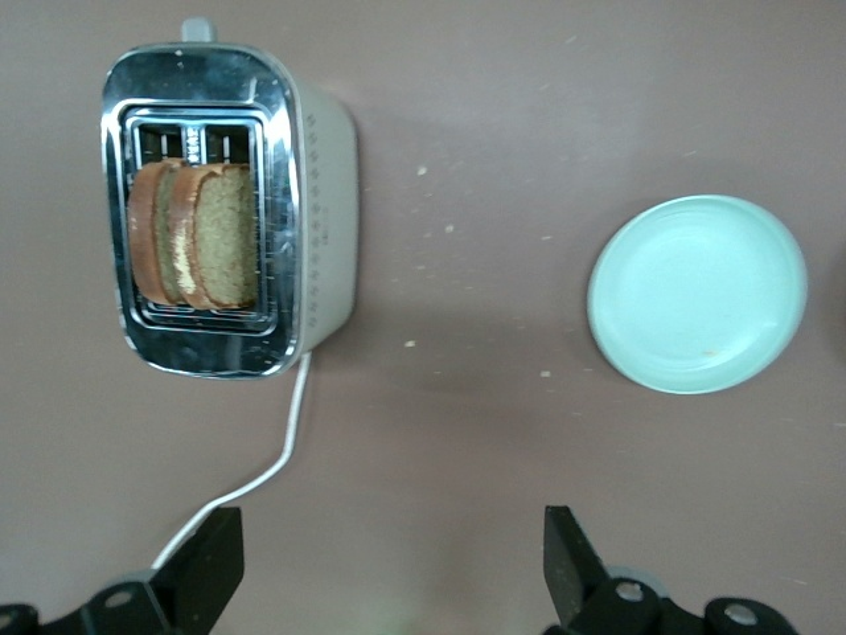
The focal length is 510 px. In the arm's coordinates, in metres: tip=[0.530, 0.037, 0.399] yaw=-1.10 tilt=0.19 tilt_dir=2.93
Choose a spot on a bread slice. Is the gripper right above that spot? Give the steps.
Bread slice: pixel (213, 204)
Where the gripper would land: (461, 295)
Gap right in the image ≈ -0.160 m
Gap up in the image ≈ 0.100 m
Image right, in the arm's axes = (cos(yaw), sin(yaw)) = (cos(-1.10), sin(-1.10)) = (0.454, -0.891)
Image up, in the arm's axes = (-sin(yaw), cos(yaw)) = (0.891, 0.454)
Move = gap right × image right + gap up × image up = -0.160 × (0.454, -0.891) + 0.100 × (0.891, 0.454) = (0.016, 0.188) m
Target = tip + move = (0.530, 0.037) + (0.016, 0.188) = (0.546, 0.225) m
Distance to move = √(0.016² + 0.188²) = 0.189 m
Lined up (within 0.02 m)? 0.189 ≥ 0.02, so no
